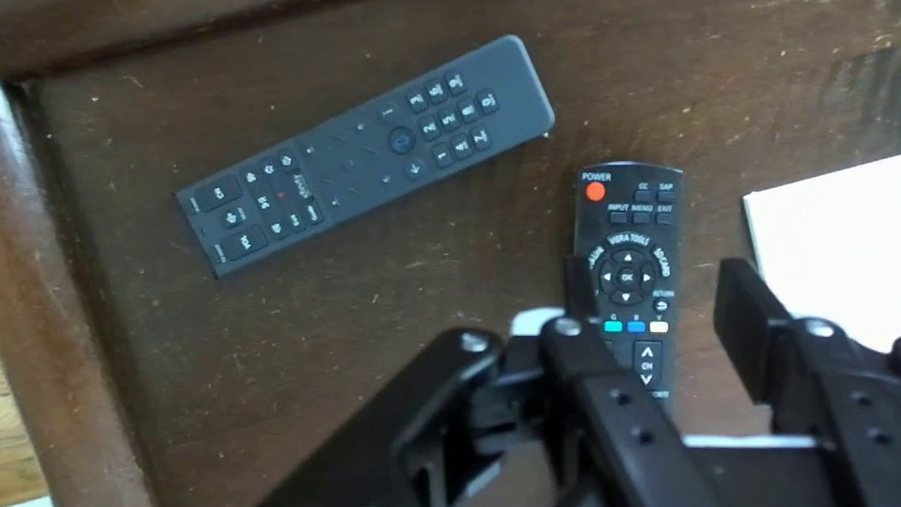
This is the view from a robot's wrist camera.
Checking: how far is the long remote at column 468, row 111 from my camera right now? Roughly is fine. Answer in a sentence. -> The camera sees the long remote at column 468, row 111 at a depth of 0.27 m.
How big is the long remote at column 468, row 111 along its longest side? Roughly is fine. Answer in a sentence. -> From one end to the other, the long remote at column 468, row 111 is roughly 0.17 m.
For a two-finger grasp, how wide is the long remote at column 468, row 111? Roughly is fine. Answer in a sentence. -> To fit around the long remote at column 468, row 111, the fingers should spread 0.04 m.
